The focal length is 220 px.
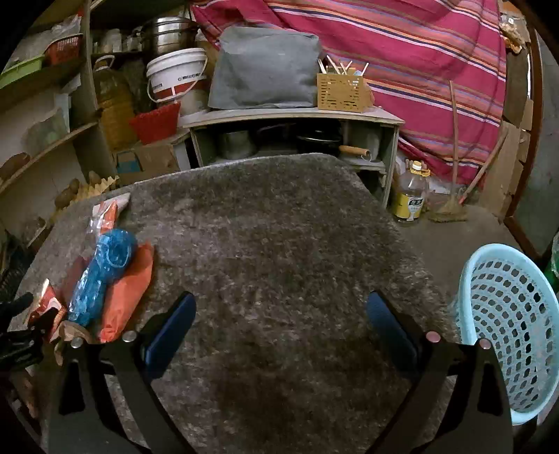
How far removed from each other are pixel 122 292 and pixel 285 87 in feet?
2.470

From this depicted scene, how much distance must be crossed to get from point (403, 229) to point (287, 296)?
39.22 inches

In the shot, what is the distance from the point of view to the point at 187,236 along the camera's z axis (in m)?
0.258

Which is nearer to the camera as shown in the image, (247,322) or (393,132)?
(247,322)

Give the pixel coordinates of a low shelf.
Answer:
[293,118]

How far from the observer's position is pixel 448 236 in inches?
35.40

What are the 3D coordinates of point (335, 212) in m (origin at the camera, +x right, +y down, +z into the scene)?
(0.070, -0.021, 0.268)

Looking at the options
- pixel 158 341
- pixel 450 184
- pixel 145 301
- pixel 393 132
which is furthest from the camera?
pixel 450 184

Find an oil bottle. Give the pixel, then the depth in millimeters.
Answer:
[411, 195], 897 millimeters

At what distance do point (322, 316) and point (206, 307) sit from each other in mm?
103

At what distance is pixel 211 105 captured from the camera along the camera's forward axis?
32.14 inches

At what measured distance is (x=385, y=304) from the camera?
0.287 feet

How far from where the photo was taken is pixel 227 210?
296 millimetres

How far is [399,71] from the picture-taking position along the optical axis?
2.357 ft

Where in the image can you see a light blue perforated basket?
[506,324]

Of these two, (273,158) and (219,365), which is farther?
(273,158)

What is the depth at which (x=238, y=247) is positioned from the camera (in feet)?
0.775

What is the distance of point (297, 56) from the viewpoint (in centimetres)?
55.8

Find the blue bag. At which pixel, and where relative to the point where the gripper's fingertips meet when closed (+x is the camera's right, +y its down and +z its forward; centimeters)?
(101,272), offset (-19.4, 1.1, 3.9)

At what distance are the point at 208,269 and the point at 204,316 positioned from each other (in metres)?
0.056

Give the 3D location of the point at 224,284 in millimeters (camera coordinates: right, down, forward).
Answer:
(-54, 53, 198)

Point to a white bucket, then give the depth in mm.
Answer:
[176,73], 664 mm
